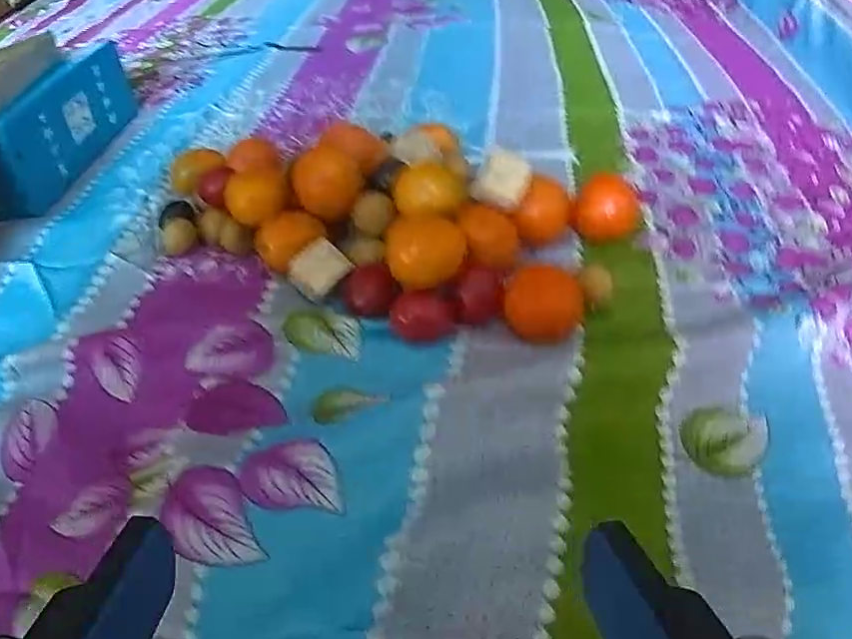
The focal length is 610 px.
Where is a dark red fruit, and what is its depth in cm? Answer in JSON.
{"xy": [424, 315], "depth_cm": 29.0}
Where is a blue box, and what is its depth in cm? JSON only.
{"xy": [41, 143], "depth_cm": 38.9}
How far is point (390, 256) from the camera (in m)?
0.29
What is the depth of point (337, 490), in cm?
23.9
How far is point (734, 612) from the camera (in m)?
0.18
